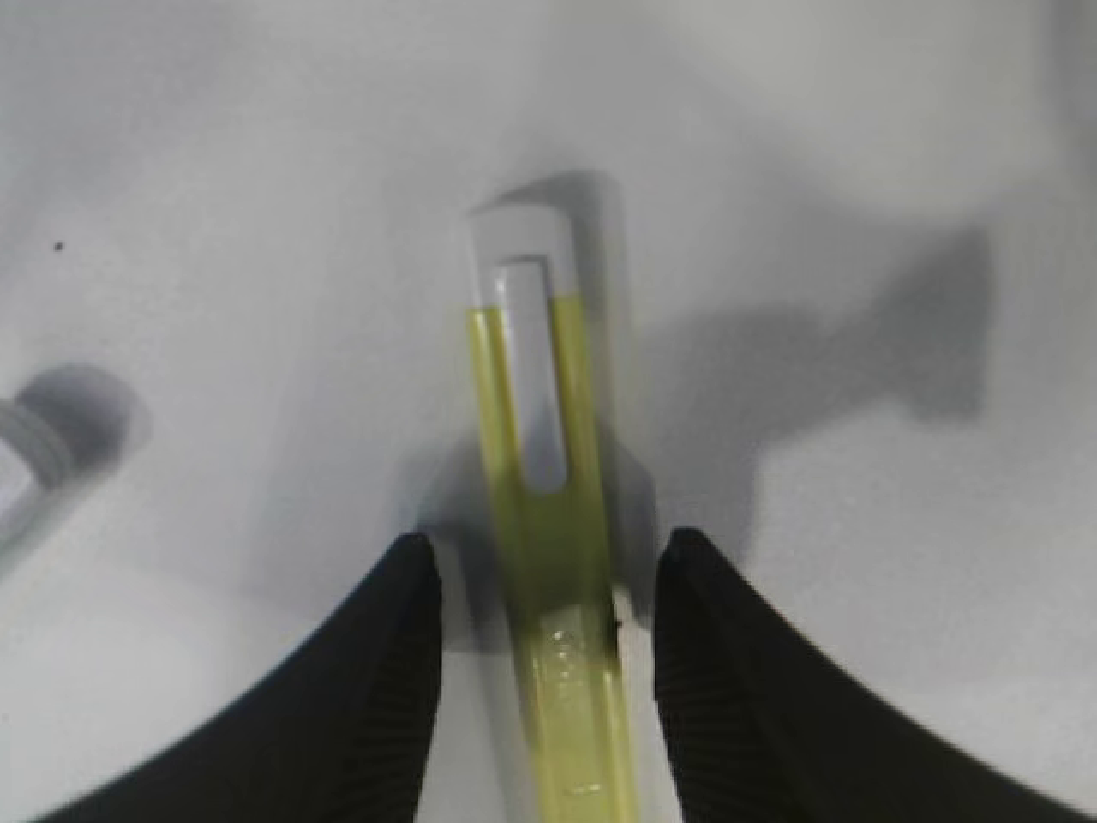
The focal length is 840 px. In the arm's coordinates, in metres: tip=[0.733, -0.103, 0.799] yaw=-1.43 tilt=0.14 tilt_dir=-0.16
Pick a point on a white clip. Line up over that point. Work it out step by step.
White clip: at (545, 395)
Going straight down, the gripper lands at: (543, 554)
Offset right in the image ≈ 0.000 m
Offset up in the image ≈ 0.026 m
Image right, in the arm's axes = (cos(yaw), sin(yaw)) = (cos(-1.43), sin(-1.43)) = (0.140, -0.990)
Image up, in the arm's axes = (-sin(yaw), cos(yaw)) = (0.990, 0.140)
Move = offset right * image right + offset up * image up = 0.000 * (0.140, -0.990) + 0.026 * (0.990, 0.140) = (0.026, 0.004) m
New position = tip + move = (0.733, -0.103) + (0.026, 0.004) = (0.759, -0.099) m
Length of the move = sqrt(0.026^2 + 0.004^2) = 0.026 m
Lined up before moving (within 0.02 m)? 0.026 >= 0.02, so no
